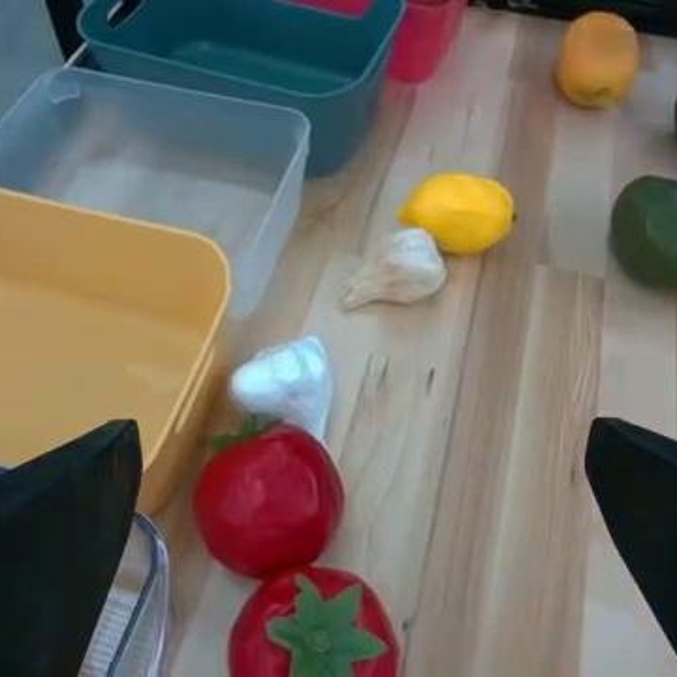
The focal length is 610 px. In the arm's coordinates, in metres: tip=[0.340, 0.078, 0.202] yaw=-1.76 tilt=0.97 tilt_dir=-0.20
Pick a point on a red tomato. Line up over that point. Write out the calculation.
Red tomato: pixel (271, 489)
Where the gripper would land: (332, 618)
Gap right in the picture ≈ -0.024 m
Gap up in the picture ≈ 0.050 m
Picture right, in the arm's axes = (cos(yaw), sin(yaw)) = (cos(-1.76), sin(-1.76)) = (-0.188, -0.982)
Picture up, in the arm's axes = (-sin(yaw), cos(yaw)) = (0.982, -0.188)
Move = gap right × picture right + gap up × picture up = -0.024 × (-0.188, -0.982) + 0.050 × (0.982, -0.188) = (0.054, 0.014) m
Goal = tip + move = (0.340, 0.078) + (0.054, 0.014) = (0.394, 0.092) m
Distance to move = √(0.054² + 0.014²) = 0.056 m
Already lined up (within 0.02 m)? 0.056 ≥ 0.02, so no
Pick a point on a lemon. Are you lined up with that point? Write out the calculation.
Lemon: pixel (459, 205)
Where the gripper would land: (332, 618)
Gap right in the picture ≈ 0.084 m
Gap up in the picture ≈ 0.235 m
Picture right, in the arm's axes = (cos(yaw), sin(yaw)) = (cos(-1.76), sin(-1.76)) = (-0.188, -0.982)
Picture up, in the arm's axes = (-sin(yaw), cos(yaw)) = (0.982, -0.188)
Move = gap right × picture right + gap up × picture up = 0.084 × (-0.188, -0.982) + 0.235 × (0.982, -0.188) = (0.215, -0.127) m
Goal = tip + move = (0.340, 0.078) + (0.215, -0.127) = (0.555, -0.049) m
Distance to move = √(0.215² + (-0.127)²) = 0.250 m
Lined up (within 0.02 m)? 0.250 ≥ 0.02, so no
